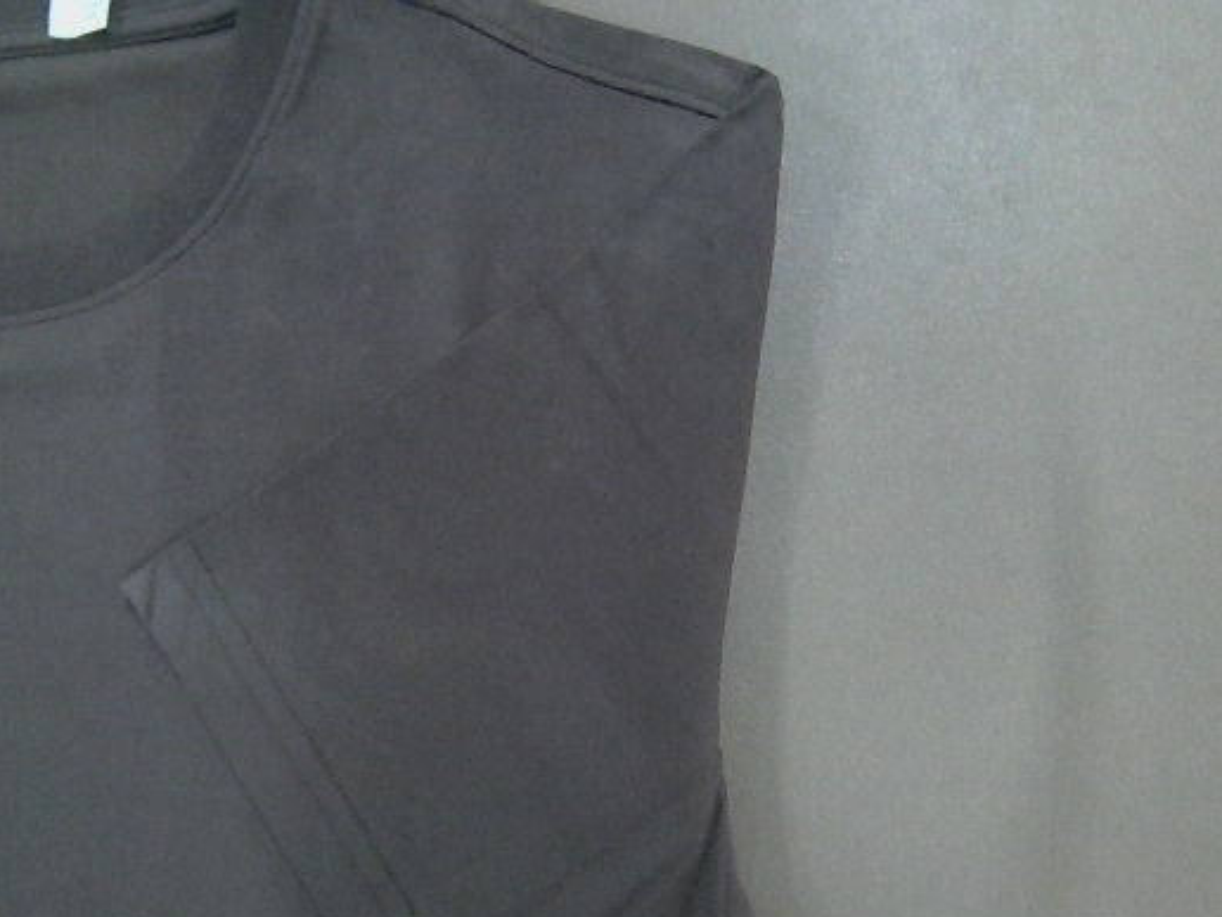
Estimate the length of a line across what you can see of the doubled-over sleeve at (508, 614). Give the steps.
True span ≈ 15.5 cm
Opposite edges: (147, 631), (724, 604)
Apparent span = sqrt((724 - 147)^2 + (631 - 604)^2) = 578 px
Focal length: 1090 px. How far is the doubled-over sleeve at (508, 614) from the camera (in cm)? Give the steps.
Distance = focal length * true span / apparent span = 1090 * 15.5 / 578 = 29.2 cm
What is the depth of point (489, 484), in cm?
28.5
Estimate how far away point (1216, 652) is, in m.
0.256
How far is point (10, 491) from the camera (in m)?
0.307
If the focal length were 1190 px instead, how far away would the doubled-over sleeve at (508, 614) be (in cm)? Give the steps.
Distance = focal length * true span / apparent span = 1190 * 15.5 / 578 = 31.9 cm
